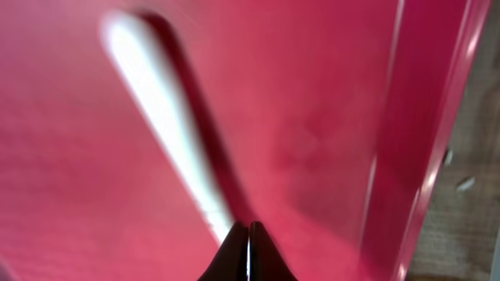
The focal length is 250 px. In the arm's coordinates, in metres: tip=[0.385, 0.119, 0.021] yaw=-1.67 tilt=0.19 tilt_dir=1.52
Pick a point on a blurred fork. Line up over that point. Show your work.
Blurred fork: pixel (163, 117)
Going straight down, the gripper lands at: (259, 189)
Gap right in the picture ≈ -0.044 m
Gap up in the picture ≈ 0.033 m
Picture right, in the arm's axes = (cos(yaw), sin(yaw)) = (cos(-1.67), sin(-1.67)) = (-0.099, -0.995)
Picture up, in the arm's axes = (-sin(yaw), cos(yaw)) = (0.995, -0.099)
Move = gap right × picture right + gap up × picture up = -0.044 × (-0.099, -0.995) + 0.033 × (0.995, -0.099) = (0.037, 0.041) m
Goal = tip + move = (0.385, 0.119) + (0.037, 0.041) = (0.422, 0.160) m
Distance to move = √(0.037² + 0.041²) = 0.055 m
Lined up before the move (within 0.02 m)? 0.055 ≥ 0.02, so no
